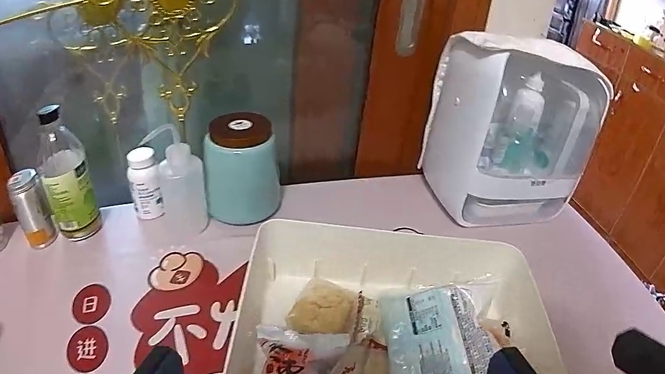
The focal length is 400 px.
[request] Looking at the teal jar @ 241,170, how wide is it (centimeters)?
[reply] 9.8cm
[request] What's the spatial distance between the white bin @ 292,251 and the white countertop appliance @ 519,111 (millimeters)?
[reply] 378mm
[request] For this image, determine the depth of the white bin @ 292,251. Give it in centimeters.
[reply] 47.0cm
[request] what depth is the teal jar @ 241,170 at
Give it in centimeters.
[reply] 50.4cm
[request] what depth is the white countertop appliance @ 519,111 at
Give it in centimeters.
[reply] 51.1cm
